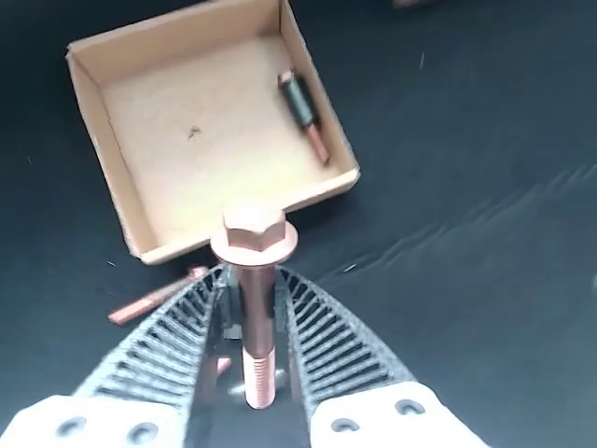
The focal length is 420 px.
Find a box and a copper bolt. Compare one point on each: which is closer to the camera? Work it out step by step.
Box: at (98, 122), depth ≈ 31.2 cm
Copper bolt: at (251, 317), depth ≈ 12.5 cm
Depths: 12.5 < 31.2
Closer to the camera: copper bolt
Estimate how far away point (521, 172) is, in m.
0.338
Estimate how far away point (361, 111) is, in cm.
34.8
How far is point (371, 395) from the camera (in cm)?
8.1
